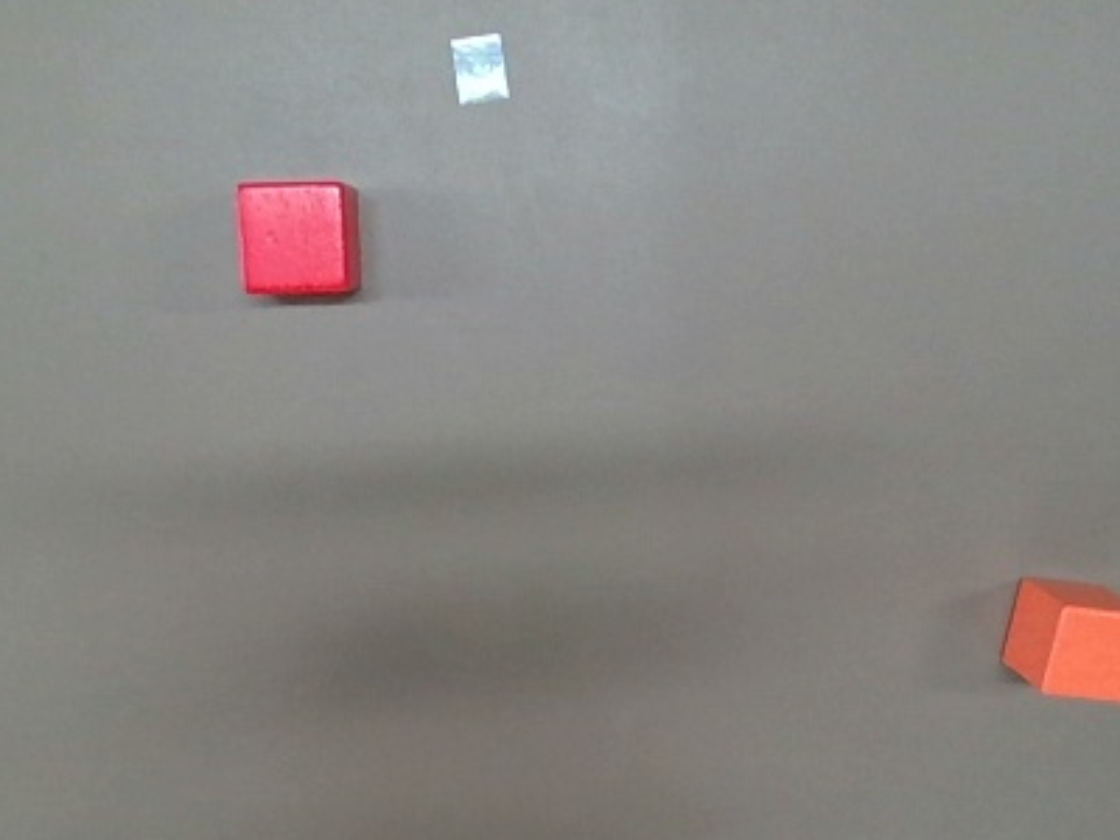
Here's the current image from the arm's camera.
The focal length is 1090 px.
1. Would a gripper entering from the right border of the photo reach the orange cube at column 1079, row 642 sooner than one entering from the left border?
yes
2. Is pulling the orange cube at column 1079, row 642 to the left in the photo a way to move it away from the red block at column 301, row 239?
no
